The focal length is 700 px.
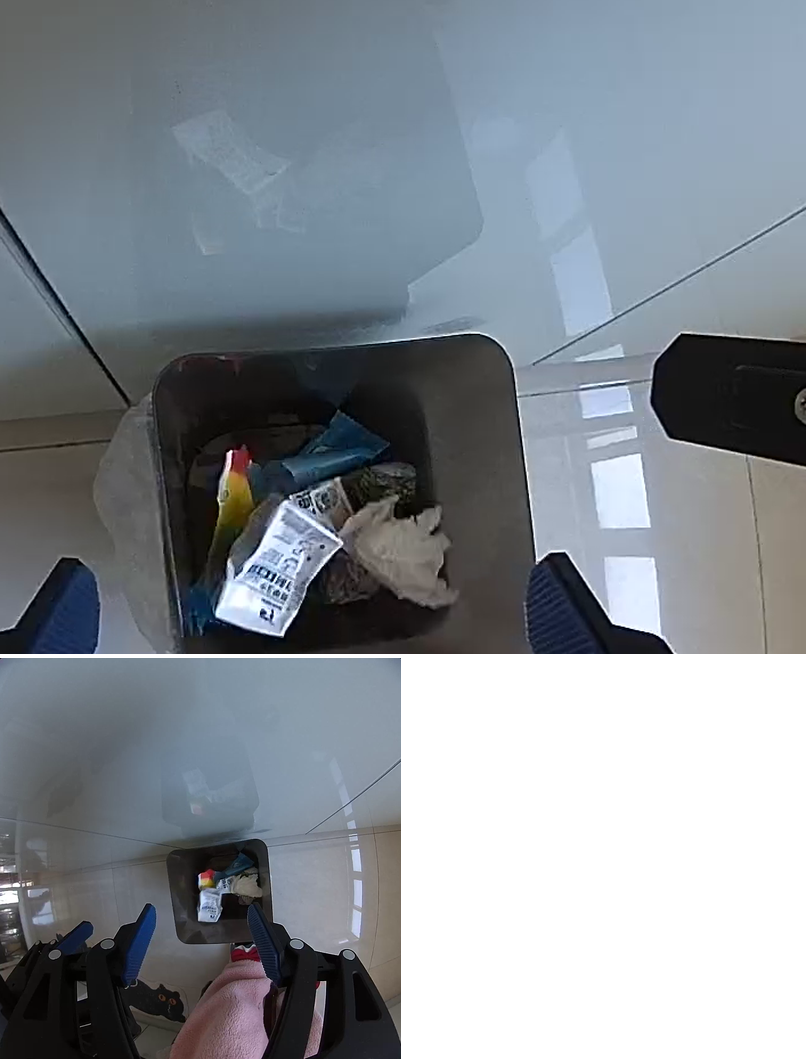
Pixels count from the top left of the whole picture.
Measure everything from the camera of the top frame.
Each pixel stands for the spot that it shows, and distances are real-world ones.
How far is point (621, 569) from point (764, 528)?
233 mm

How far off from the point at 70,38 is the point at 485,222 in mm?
198

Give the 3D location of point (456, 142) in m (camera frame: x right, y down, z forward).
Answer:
(0.018, -0.061, 0.226)

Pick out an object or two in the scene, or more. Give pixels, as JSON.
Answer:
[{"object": "crumpled white tissue", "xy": [409, 552]}, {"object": "blue wrapper", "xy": [334, 450]}, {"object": "white printed sachet", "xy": [277, 575]}, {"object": "yellow-and-red wrapper", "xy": [233, 490]}]

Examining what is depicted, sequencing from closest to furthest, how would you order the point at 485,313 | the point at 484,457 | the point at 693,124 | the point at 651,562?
1. the point at 693,124
2. the point at 484,457
3. the point at 485,313
4. the point at 651,562

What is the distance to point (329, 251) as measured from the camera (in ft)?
1.00

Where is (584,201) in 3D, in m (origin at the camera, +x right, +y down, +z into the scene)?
(0.077, -0.054, 0.289)

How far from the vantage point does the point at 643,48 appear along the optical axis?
0.18 m

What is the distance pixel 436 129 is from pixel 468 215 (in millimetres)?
77

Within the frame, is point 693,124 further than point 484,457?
No

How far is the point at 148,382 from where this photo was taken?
49.1cm

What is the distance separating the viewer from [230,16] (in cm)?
14.6

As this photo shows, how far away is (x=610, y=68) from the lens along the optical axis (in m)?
0.19

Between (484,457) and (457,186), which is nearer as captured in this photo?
(457,186)

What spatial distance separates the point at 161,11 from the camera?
5.43 inches

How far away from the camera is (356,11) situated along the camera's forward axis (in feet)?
0.50

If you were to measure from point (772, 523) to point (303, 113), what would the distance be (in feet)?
2.77

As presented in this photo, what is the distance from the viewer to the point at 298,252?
29.9 cm
